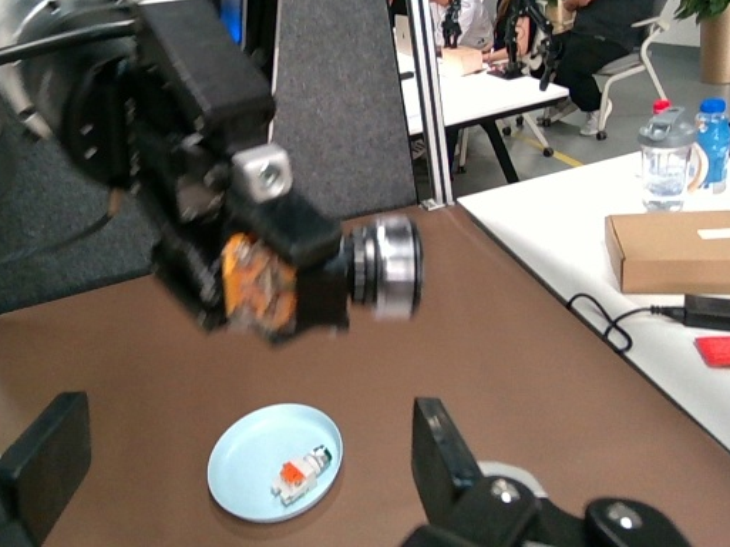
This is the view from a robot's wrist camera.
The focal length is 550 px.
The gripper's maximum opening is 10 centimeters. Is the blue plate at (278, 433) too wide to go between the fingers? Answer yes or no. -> yes
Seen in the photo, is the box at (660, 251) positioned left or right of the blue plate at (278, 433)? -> right
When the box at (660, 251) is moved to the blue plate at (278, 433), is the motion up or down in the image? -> down
